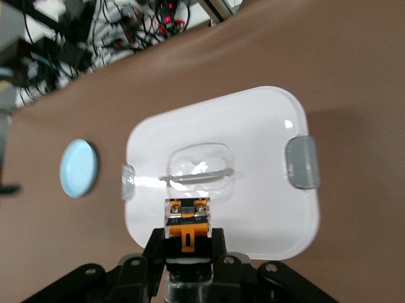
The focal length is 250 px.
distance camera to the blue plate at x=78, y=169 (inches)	30.5
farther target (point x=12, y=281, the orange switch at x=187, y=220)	point x=12, y=281
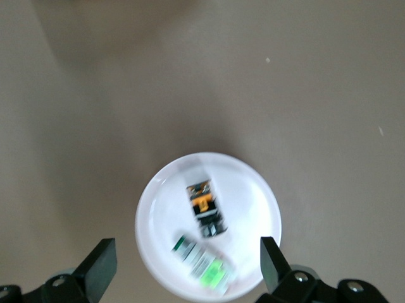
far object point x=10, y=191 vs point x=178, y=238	point x=10, y=191
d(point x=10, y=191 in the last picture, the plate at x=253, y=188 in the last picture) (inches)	14.4
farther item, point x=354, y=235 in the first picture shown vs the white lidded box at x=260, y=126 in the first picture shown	point x=354, y=235 in the first picture shown
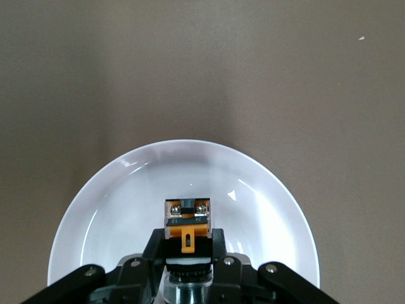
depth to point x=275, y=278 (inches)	4.0
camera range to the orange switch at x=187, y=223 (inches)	5.6
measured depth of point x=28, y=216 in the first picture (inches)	36.4
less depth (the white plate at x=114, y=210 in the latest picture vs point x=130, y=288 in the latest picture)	point x=130, y=288 in the latest picture
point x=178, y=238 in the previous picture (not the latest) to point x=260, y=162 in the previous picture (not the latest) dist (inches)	5.8
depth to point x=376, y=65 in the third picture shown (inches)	7.8
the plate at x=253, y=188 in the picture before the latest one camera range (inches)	12.2
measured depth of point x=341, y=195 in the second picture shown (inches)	11.8
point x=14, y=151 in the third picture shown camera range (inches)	7.6
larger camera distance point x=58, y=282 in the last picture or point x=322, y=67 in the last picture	point x=322, y=67 in the last picture
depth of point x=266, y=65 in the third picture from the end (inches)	20.0
